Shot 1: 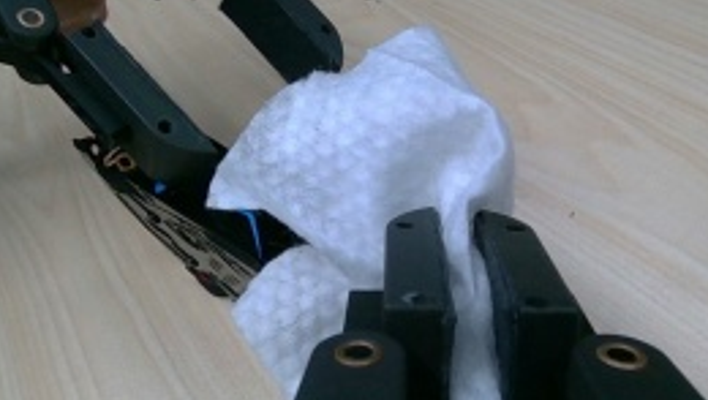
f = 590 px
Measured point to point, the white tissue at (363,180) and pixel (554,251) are 4.4 inches apart.
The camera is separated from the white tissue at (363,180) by 3.9 inches.
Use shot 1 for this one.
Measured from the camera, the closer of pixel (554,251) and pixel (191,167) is pixel (191,167).
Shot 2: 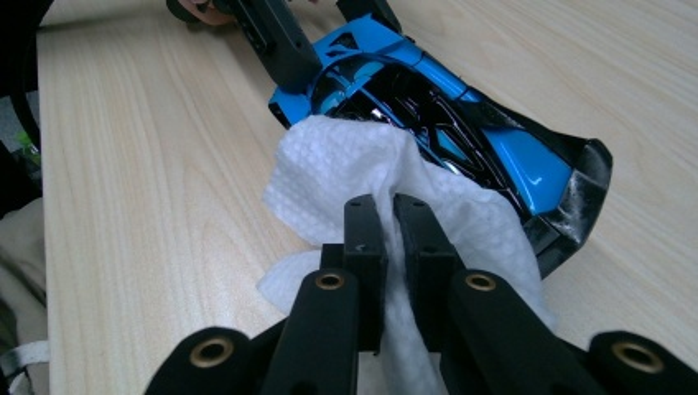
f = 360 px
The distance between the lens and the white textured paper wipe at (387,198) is 3.8 inches.
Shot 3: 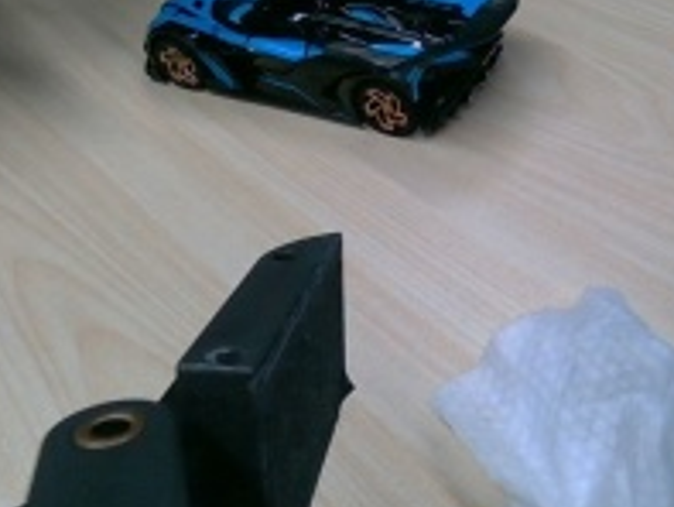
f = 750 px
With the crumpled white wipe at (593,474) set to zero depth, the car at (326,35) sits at 4.4 inches.
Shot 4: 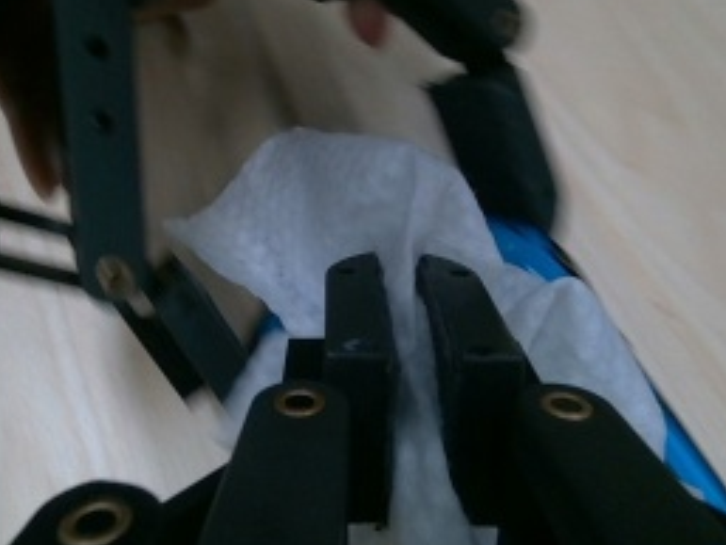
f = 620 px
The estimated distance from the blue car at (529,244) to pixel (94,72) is 3.5 inches.
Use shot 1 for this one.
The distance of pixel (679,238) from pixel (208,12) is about 11.7 inches.
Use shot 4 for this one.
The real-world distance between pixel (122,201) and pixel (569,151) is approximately 4.9 inches.
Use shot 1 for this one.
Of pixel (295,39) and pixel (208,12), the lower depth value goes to pixel (295,39).
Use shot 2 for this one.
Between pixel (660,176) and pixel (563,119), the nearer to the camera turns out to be pixel (660,176).
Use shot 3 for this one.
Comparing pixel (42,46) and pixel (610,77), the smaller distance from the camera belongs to pixel (610,77).
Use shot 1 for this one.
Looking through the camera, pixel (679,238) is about 7.0 inches away.
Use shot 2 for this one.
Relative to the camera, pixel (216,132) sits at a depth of 7.4 inches.
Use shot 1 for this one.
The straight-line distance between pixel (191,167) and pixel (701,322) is 5.6 inches.
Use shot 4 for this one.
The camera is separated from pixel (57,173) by 3.8 inches.
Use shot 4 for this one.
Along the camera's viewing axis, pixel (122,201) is 3.5 inches out.
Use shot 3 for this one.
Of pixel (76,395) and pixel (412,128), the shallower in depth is pixel (76,395).
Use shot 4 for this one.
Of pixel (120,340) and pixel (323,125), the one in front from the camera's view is pixel (120,340).
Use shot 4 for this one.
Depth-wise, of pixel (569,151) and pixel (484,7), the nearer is pixel (484,7).
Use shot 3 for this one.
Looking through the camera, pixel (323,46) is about 10.0 inches away.
